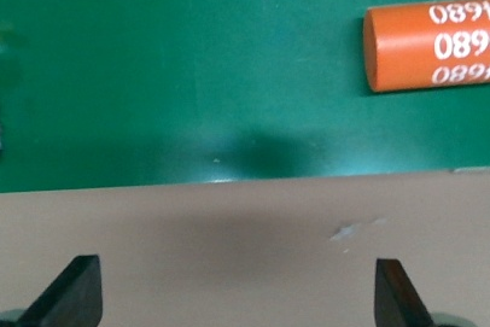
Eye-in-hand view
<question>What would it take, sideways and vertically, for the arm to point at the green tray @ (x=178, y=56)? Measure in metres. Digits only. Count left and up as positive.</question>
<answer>0.044, 0.073</answer>
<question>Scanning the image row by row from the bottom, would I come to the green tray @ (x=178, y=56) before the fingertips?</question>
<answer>no</answer>
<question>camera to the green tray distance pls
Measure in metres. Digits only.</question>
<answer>0.272</answer>
